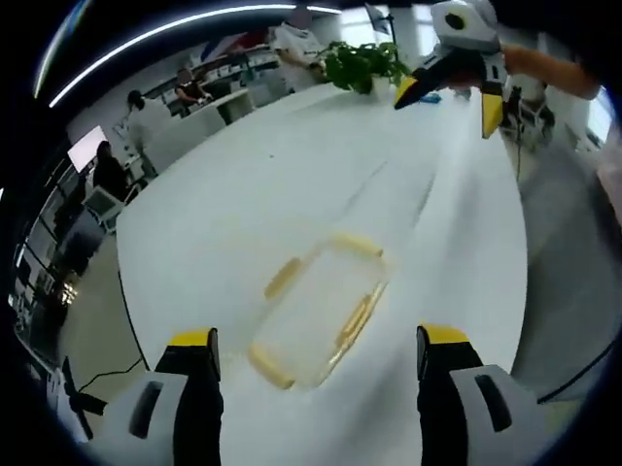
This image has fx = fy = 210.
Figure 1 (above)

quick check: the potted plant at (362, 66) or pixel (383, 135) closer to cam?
pixel (383, 135)
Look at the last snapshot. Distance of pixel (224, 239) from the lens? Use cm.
33.3
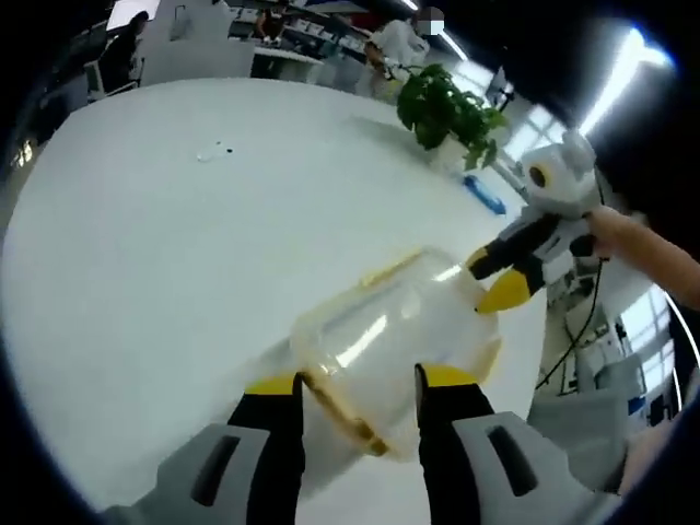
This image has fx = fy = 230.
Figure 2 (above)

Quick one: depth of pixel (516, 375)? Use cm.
25.6
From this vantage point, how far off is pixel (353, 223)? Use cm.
29.8
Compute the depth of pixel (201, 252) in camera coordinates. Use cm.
18.2
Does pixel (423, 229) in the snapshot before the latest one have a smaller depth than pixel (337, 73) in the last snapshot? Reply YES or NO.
YES.
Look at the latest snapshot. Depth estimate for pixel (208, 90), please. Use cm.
42.3
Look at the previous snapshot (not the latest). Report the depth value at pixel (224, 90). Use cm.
350.6
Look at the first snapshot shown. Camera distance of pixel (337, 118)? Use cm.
61.2
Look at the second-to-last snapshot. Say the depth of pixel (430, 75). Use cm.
16.0
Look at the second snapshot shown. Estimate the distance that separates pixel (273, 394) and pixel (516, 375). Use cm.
34.5
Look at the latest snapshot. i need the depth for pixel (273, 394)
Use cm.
8.0
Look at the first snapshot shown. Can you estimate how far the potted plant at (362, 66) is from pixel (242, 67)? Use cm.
467.1
